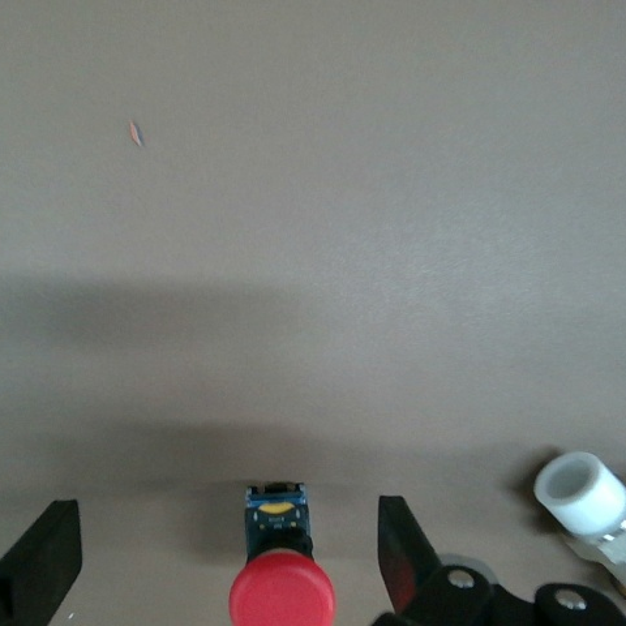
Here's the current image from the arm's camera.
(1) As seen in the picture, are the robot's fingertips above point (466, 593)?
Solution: Yes.
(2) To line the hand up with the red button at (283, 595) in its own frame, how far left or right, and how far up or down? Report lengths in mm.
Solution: Move the gripper 18 millimeters right and 42 millimeters down.
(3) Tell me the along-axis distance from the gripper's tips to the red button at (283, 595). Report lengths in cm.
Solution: 1.8 centimeters.
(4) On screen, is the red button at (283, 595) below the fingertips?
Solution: Yes.
